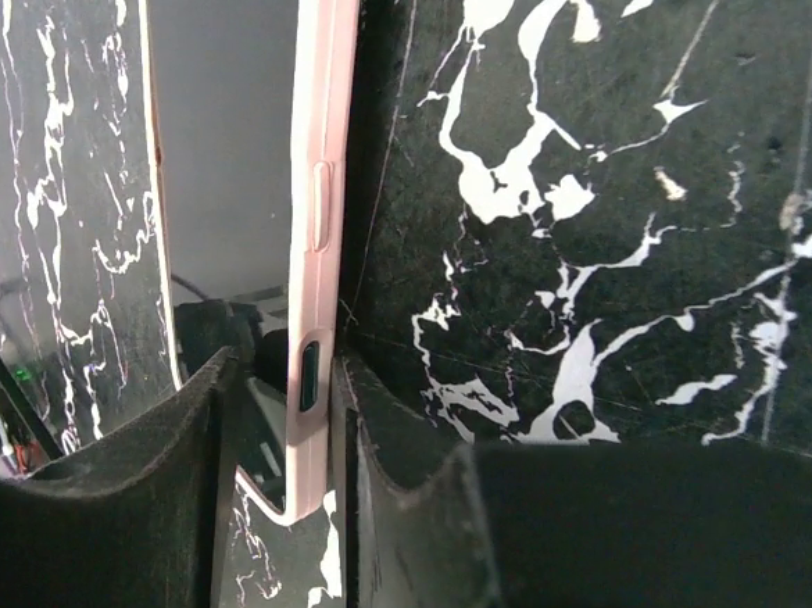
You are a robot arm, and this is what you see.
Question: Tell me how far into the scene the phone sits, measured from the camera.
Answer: 13.9 centimetres

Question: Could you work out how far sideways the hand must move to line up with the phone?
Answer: Left 0.7 centimetres

